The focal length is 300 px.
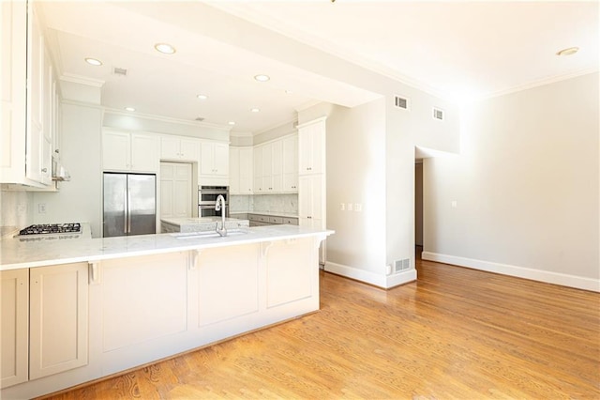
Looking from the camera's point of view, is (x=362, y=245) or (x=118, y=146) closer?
(x=362, y=245)

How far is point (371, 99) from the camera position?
4.08m

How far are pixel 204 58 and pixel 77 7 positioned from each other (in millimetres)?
961

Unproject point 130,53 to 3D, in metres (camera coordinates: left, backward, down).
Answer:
(1.81, -3.24, -1.57)

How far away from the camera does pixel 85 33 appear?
2.34 m

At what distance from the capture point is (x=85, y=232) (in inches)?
128

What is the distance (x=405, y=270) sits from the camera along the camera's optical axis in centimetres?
434

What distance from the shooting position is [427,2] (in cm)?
254

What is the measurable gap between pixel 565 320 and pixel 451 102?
11.2 feet

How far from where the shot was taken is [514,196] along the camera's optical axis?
4.61m

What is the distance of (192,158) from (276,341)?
4.50m

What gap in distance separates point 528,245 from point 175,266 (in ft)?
15.9

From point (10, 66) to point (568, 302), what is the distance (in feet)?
17.9

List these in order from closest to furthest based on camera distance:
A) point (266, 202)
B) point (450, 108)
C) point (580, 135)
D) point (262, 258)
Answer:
point (262, 258), point (580, 135), point (450, 108), point (266, 202)

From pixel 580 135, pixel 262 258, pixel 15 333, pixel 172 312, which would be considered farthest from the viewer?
pixel 580 135

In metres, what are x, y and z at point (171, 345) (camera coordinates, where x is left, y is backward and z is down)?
(1.01, -2.37, 1.14)

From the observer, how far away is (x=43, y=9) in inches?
80.5

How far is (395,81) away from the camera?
4109 millimetres

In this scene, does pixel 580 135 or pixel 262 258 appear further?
pixel 580 135

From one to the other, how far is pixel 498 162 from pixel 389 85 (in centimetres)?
227

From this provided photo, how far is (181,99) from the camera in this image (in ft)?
15.6

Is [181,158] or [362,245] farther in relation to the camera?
[181,158]

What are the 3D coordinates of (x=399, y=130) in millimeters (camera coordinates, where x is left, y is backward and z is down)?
(-1397, -4227, -964)
